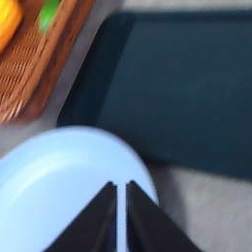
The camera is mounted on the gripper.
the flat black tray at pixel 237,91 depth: 0.354 m
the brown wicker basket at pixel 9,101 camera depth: 0.388 m
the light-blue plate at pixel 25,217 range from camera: 0.400 m
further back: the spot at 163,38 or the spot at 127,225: The spot at 163,38
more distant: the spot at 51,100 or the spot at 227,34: The spot at 51,100
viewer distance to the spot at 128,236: 0.104 m
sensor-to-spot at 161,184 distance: 0.352 m
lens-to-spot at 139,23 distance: 0.444 m
